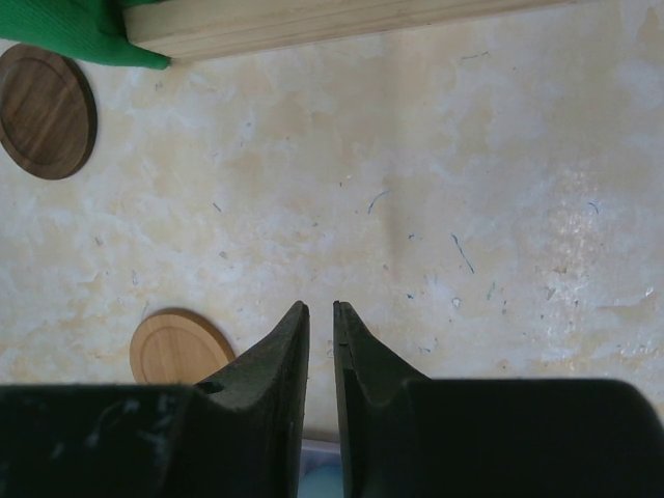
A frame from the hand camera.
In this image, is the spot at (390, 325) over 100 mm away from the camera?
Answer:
Yes.
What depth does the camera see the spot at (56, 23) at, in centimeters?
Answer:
14.7 cm.
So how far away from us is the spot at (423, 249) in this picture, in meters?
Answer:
0.227 m.
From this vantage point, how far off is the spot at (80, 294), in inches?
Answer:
12.3 in.
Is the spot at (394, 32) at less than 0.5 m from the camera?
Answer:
Yes.
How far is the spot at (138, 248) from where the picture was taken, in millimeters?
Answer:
285 mm.
